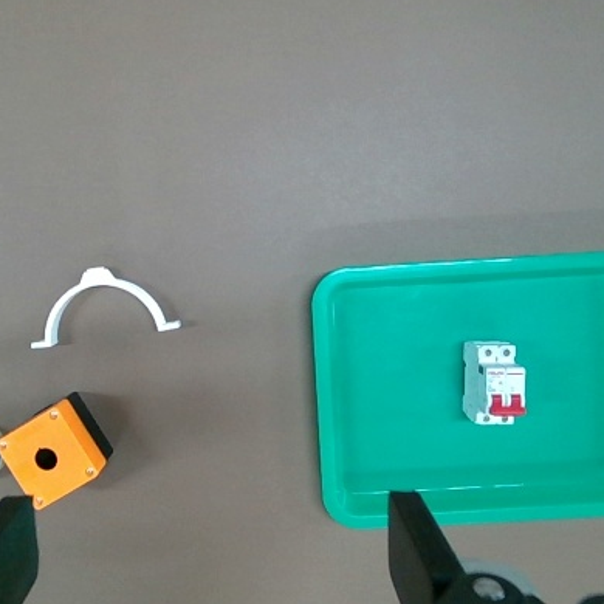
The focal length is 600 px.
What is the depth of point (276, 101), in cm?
59.7
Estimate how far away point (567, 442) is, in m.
0.61
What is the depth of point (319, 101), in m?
0.59
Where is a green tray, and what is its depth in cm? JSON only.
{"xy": [372, 423], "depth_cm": 62.0}
